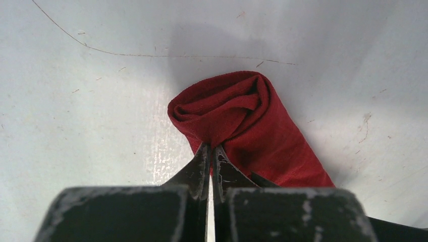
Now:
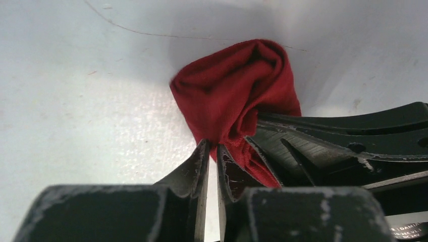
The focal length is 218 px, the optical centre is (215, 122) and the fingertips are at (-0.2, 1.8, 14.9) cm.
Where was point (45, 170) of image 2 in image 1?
[45, 176]
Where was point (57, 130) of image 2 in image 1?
[51, 141]
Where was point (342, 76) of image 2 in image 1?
[345, 89]
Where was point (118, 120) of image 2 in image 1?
[105, 133]
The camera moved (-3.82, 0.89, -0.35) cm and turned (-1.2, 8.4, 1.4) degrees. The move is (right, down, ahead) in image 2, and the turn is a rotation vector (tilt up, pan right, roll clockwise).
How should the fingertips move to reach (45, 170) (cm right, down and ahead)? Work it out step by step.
In image 1: (45, 176)
Lens distortion: small
Without the rotation = (45, 176) rotated by (1.2, -8.4, -1.4) degrees = (-11, 184)
Disparity in x = -11 - 45 = -56 px
Pixels from centre = -11 - 215 = -226 px
Depth = (focal length * move right - pixels from centre * move ahead) / disparity = (218 * (-3.82) - (-226) * (-0.35)) / (-56) = (-832.76 - 79.1) / (-56) = -911.86 / (-56) = 16.3 cm
Right of the camera: about -12.9 cm
Down from the camera: about 3.7 cm
Offset = (right, down, depth) - fingertips = (-12.9, 3.7, 16.3) - (-0.2, 1.8, 14.9) = (-12.7, 1.9, 1.4) cm
Between the fingers? no
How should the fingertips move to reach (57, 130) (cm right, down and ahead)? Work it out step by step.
In image 1: (51, 141)
Lens distortion: small
Without the rotation = (51, 141) rotated by (1.2, -8.4, -1.4) degrees = (-5, 144)
Disparity in x = -5 - 57 = -62 px
Pixels from centre = -5 - 215 = -220 px
Depth = (focal length * move right - pixels from centre * move ahead) / disparity = (218 * (-3.82) - (-220) * (-0.35)) / (-62) = (-832.76 - 77) / (-62) = -909.76 / (-62) = 14.7 cm
Right of the camera: about -10.8 cm
Down from the camera: about 0.6 cm
Offset = (right, down, depth) - fingertips = (-10.8, 0.6, 14.7) - (-0.2, 1.8, 14.9) = (-10.6, -1.2, -0.2) cm
Between the fingers? no
